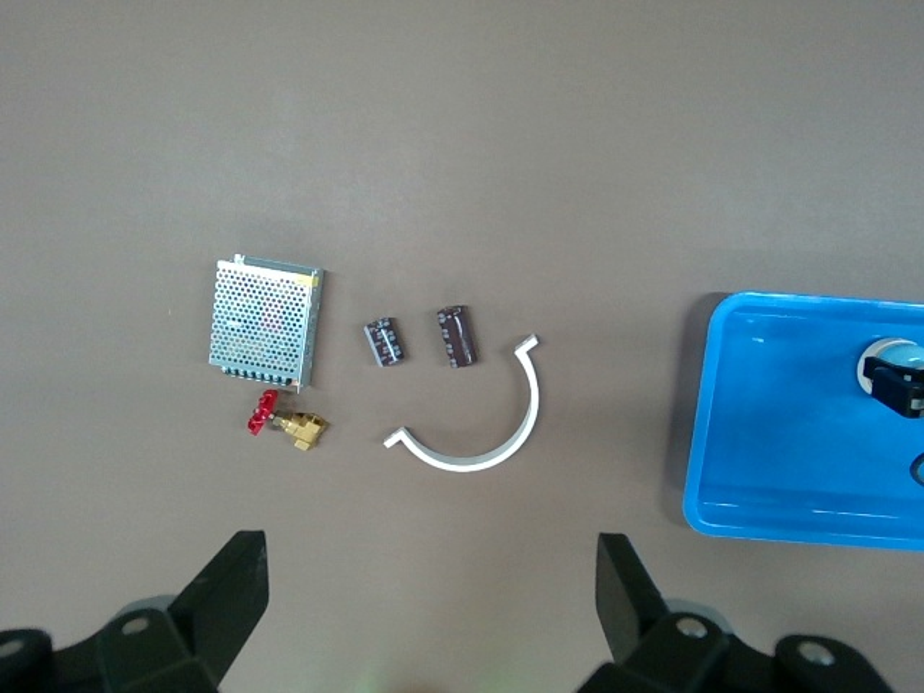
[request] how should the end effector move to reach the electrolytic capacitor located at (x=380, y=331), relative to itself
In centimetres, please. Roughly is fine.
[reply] Move 8 cm to the left, 5 cm up and 42 cm forward.
